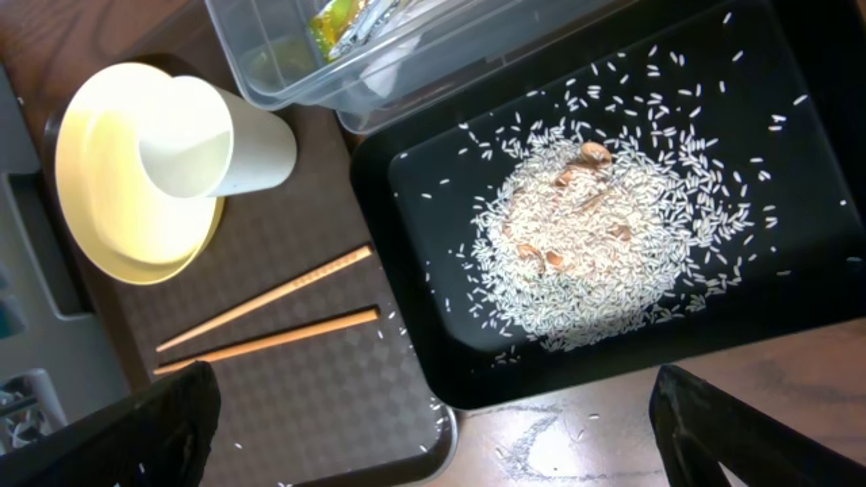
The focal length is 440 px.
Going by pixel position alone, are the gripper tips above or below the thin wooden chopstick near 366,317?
In the image, the gripper tips are below the thin wooden chopstick near 366,317.

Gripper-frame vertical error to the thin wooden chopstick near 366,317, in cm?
It's 11.9cm down in the gripper's frame.

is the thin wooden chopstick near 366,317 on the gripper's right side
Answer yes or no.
no

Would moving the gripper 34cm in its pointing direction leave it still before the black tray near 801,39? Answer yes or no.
no

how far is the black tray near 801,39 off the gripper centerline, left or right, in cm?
My estimate is 19.9cm right.

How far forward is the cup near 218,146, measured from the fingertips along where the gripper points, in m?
Around 0.224m forward.

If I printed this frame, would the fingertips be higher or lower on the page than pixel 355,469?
In the frame, the fingertips appear higher than pixel 355,469.

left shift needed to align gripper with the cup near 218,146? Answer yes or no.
yes

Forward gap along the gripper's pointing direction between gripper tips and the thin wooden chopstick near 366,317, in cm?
The thin wooden chopstick near 366,317: 20.6cm.

